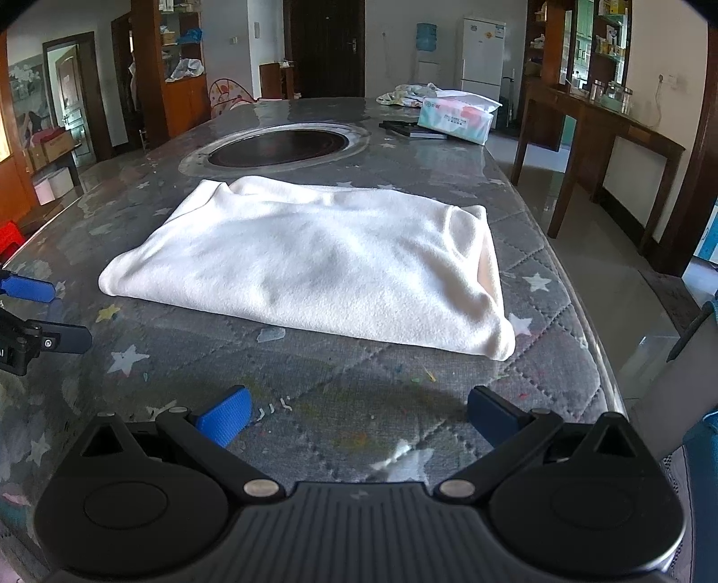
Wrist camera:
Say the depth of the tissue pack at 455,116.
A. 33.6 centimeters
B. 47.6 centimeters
B.
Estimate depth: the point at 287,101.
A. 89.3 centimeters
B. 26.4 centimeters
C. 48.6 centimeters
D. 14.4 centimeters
A.
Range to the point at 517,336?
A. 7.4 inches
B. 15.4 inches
A.
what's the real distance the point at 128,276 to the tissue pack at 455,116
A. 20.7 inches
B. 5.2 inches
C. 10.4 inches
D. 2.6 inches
A.
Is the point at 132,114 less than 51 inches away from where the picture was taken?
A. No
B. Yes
A.
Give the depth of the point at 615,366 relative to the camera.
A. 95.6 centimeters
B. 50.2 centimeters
A.
